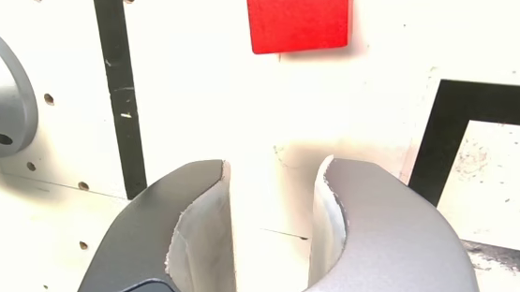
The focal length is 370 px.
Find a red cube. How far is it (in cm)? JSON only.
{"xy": [296, 11], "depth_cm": 14.4}
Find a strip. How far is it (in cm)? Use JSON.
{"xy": [122, 95], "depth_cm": 23.8}
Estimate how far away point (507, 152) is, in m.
0.181
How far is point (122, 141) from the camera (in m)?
0.257
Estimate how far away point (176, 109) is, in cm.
23.0
